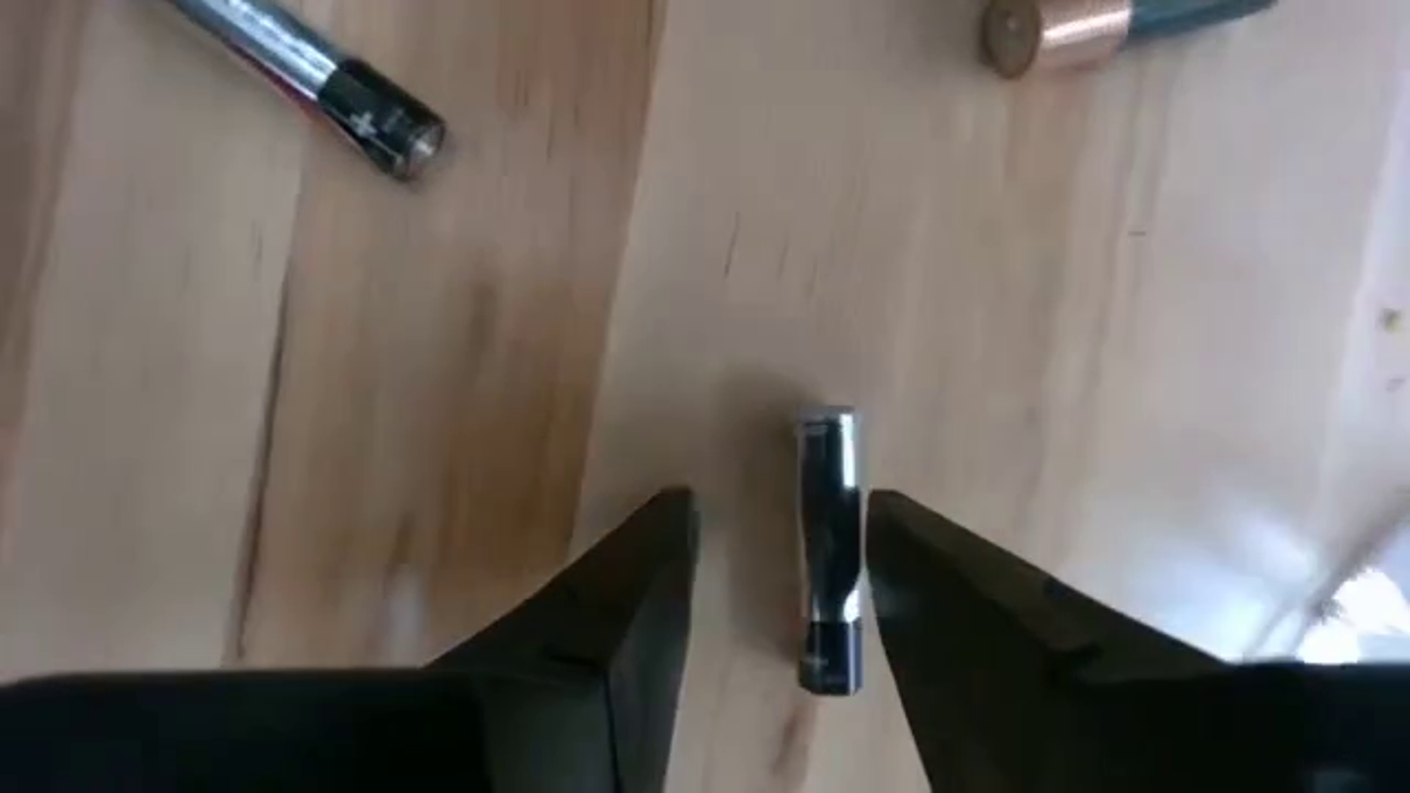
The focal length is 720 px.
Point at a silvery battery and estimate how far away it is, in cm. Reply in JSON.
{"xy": [827, 549], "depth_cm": 9.4}
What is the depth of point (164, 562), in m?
0.085
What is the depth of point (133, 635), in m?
0.085
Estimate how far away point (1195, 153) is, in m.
0.106
